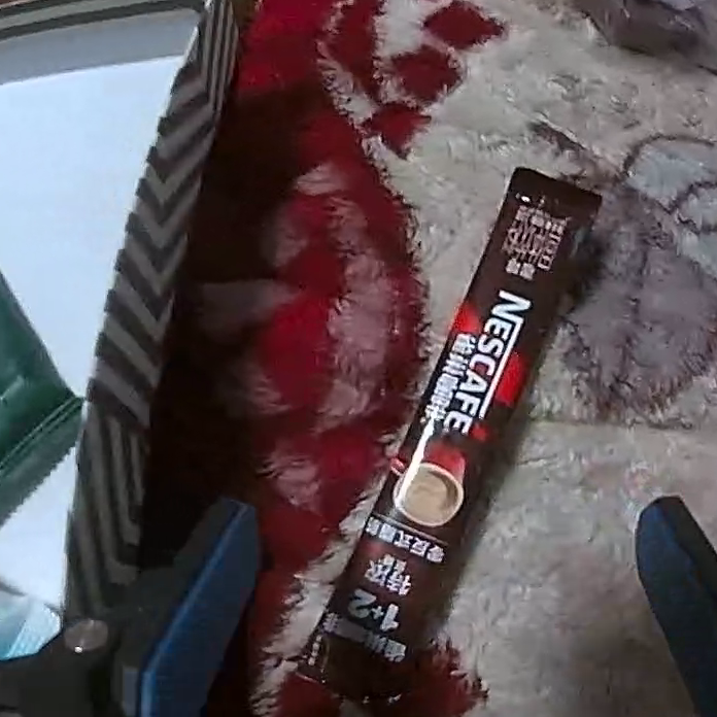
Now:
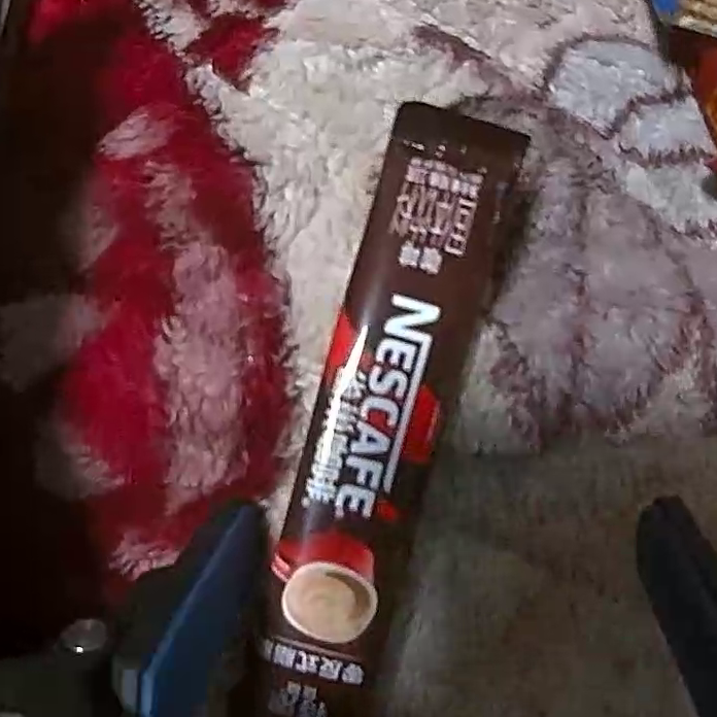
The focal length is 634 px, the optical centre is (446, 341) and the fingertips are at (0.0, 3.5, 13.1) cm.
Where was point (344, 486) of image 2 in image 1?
[451, 411]
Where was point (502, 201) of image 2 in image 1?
[581, 242]
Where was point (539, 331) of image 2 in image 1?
[600, 332]
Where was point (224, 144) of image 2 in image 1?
[388, 192]
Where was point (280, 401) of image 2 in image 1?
[413, 359]
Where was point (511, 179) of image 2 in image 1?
[588, 226]
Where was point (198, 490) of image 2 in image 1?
[341, 420]
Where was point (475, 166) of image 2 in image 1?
[564, 215]
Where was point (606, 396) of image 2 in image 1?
[646, 383]
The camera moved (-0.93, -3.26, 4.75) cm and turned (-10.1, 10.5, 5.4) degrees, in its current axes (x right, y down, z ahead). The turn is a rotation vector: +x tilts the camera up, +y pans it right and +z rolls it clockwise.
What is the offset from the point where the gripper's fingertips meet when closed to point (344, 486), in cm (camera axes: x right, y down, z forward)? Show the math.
Same point in image 1: (451, 411)
Lens distortion: small
Without the rotation = (451, 411) rotated by (10.1, -10.5, -5.4) degrees = (335, 304)
Disparity in y = 304 - 486 = -182 px
Pixels from centre = 304 - 341 = -37 px
Depth = (focal length × move down - pixels from centre × move ahead) / disparity = (634 × (-3.26) - (-37) × 4.75) / (-182) = (-2066.84 - (-175.75)) / (-182) = -1891.09 / (-182) = 10.4 cm
Right of the camera = (x - centre x) × depth / focal length = (344 - 446) × 10.4 / 634 = -1.7 cm
Down from the camera = (y - centre y) × depth / focal length = (486 - 341) × 10.4 / 634 = 2.4 cm
Offset = (right, down, depth) - fingertips = (-1.7, 2.4, 10.4) - (0.0, 3.5, 13.1) = (-1.7, -1.1, -2.7) cm
Between the fingers? maybe
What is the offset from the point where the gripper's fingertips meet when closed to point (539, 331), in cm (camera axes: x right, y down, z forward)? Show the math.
Same point in image 1: (600, 332)
Lens distortion: small
Without the rotation = (600, 332) rotated by (10.1, -10.5, -5.4) degrees = (476, 211)
Disparity in y = 211 - 331 = -120 px
Pixels from centre = 211 - 341 = -130 px
Depth = (focal length × move down - pixels from centre × move ahead) / disparity = (634 × (-3.26) - (-130) × 4.75) / (-120) = (-2066.84 - (-617.5)) / (-120) = -1449.34 / (-120) = 12.1 cm
Right of the camera = (x - centre x) × depth / focal length = (539 - 446) × 12.1 / 634 = 1.8 cm
Down from the camera = (y - centre y) × depth / focal length = (331 - 341) × 12.1 / 634 = -0.2 cm
Offset = (right, down, depth) - fingertips = (1.8, -0.2, 12.1) - (0.0, 3.5, 13.1) = (1.8, -3.7, -1.0) cm
Between the fingers? no
